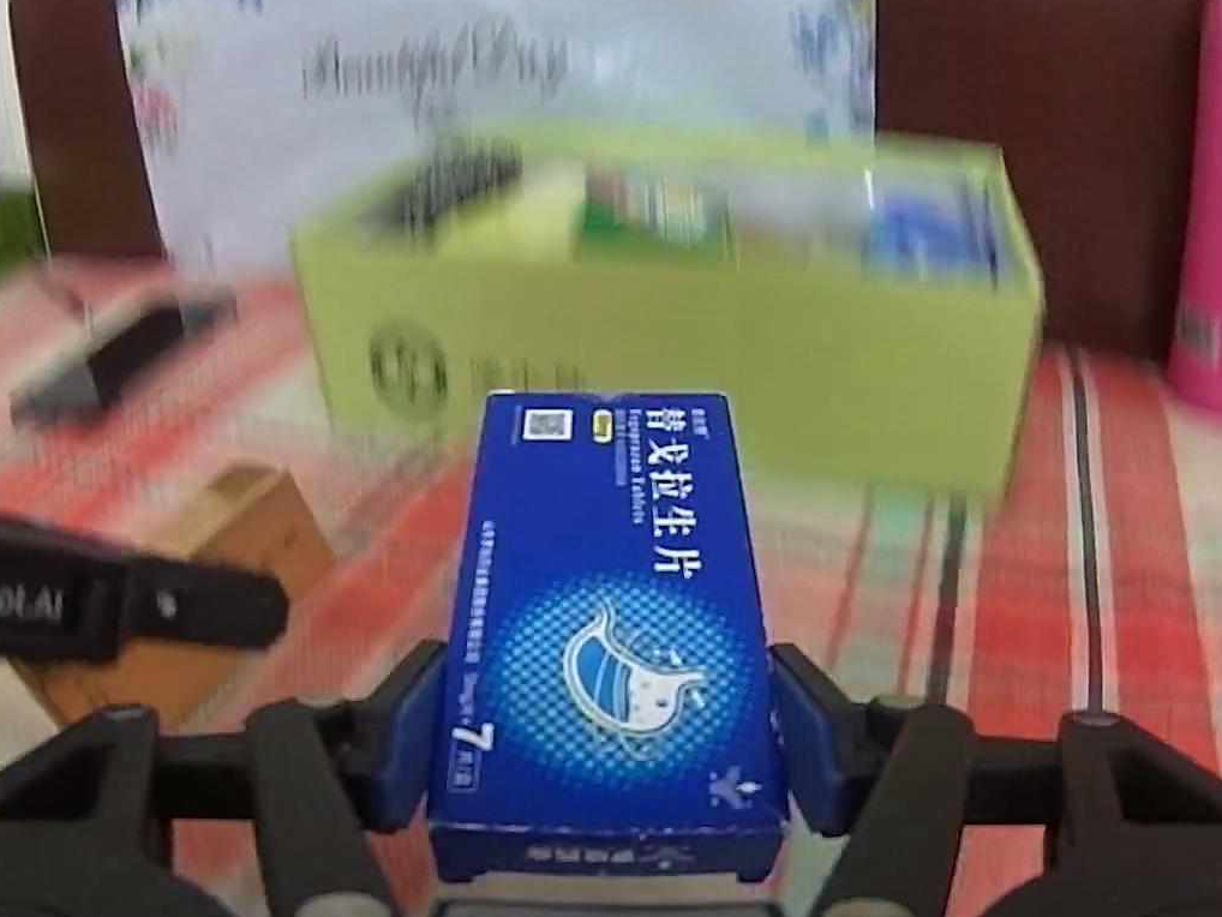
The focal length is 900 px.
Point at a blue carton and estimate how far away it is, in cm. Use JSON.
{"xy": [604, 736], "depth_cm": 12.3}
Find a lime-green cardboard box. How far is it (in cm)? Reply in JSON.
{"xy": [864, 378], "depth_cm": 29.2}
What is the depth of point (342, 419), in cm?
37.9
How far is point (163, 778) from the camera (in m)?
0.080
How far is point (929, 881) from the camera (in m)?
0.061
